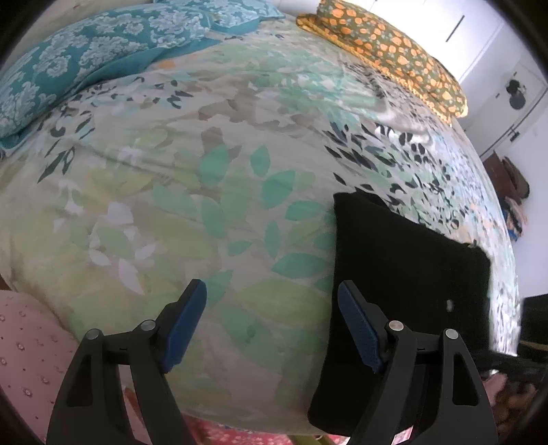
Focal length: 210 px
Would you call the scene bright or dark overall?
Bright
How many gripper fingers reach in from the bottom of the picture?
Two
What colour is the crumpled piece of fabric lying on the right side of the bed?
The crumpled fabric is black.
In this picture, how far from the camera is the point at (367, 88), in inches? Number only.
20.2
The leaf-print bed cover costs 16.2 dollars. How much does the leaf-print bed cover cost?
The leaf-print bed cover costs 16.2 dollars.
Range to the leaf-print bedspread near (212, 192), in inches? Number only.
8.3
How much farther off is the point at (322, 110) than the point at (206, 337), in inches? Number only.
8.4
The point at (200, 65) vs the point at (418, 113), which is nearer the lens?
point at (200, 65)
